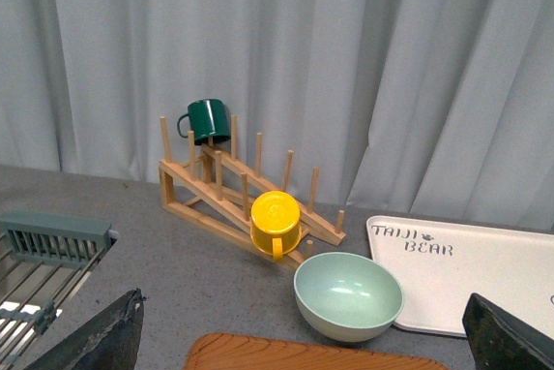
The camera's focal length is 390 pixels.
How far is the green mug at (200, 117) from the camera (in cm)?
67.5
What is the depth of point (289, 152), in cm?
66.5
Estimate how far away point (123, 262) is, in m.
0.588
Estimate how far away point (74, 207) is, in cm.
71.7
